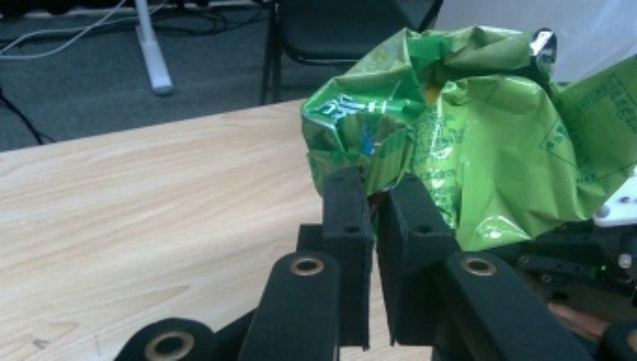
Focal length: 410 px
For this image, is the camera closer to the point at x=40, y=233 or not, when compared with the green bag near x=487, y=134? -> No.
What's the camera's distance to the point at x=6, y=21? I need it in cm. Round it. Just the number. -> 171
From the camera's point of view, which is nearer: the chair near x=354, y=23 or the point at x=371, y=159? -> point at x=371, y=159
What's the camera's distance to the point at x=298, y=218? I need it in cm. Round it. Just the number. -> 35
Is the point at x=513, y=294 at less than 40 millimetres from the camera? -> No.
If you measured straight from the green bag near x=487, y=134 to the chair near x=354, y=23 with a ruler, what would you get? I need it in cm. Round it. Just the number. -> 101
